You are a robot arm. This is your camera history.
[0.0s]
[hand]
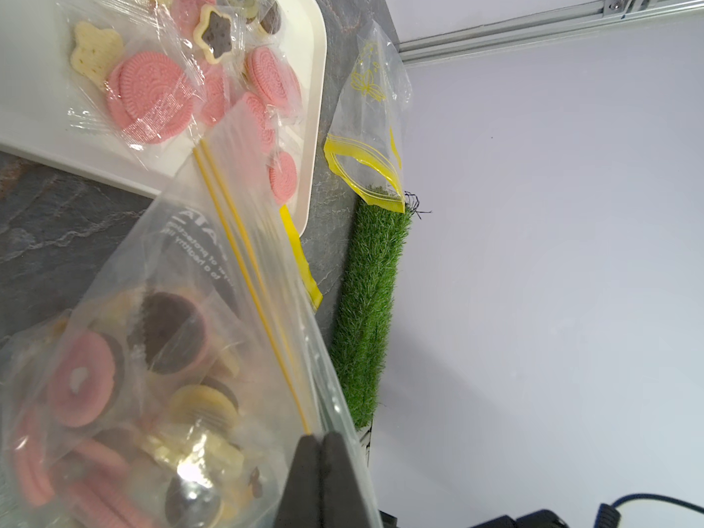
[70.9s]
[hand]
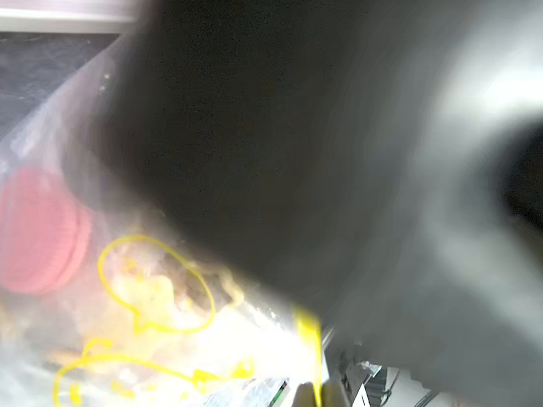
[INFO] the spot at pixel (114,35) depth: 21.7 cm
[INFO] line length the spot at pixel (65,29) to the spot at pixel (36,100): 3.9 cm
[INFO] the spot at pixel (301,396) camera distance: 8.4 cm
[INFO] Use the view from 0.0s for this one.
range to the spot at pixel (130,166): 18.4 cm
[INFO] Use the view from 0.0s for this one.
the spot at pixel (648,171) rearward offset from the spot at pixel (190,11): 42.3 cm
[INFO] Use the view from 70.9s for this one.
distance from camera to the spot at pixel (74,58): 19.9 cm
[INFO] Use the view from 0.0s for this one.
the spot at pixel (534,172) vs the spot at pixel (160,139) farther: the spot at pixel (534,172)
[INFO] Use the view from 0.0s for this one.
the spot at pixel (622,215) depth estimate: 62.6 cm
